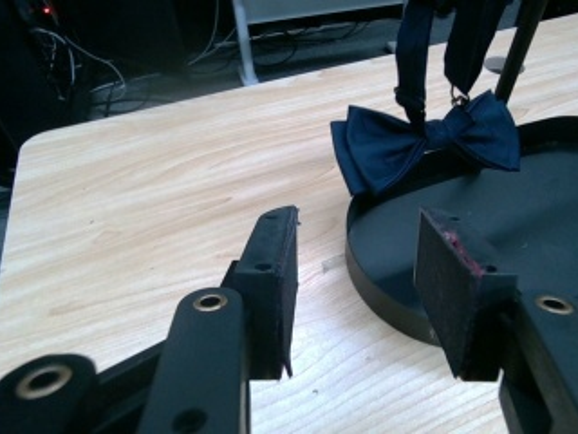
Estimate the true distance between the spot at pixel (479, 283) and the spot at pixel (472, 217).
(A) 1067 mm
(B) 127 mm
(C) 525 mm
(D) 258 mm
D
Tell me the depth offset from the spot at pixel (479, 283) to the spot at pixel (540, 268).
(A) 101 mm
(B) 197 mm
B
Relative to the camera, is the spot at pixel (354, 270) farther off than the spot at pixel (472, 217)?
(A) Yes
(B) No
B
which one closer to camera, the spot at pixel (441, 364) or the spot at pixel (8, 89)?
(A) the spot at pixel (441, 364)
(B) the spot at pixel (8, 89)
A
Is distance camera to the spot at pixel (510, 109) smaller than 220 mm?
(A) Yes
(B) No
B
Determine the distance from the spot at pixel (540, 268) to the spot at pixel (8, 89).
(A) 854 mm
(B) 1470 mm
B
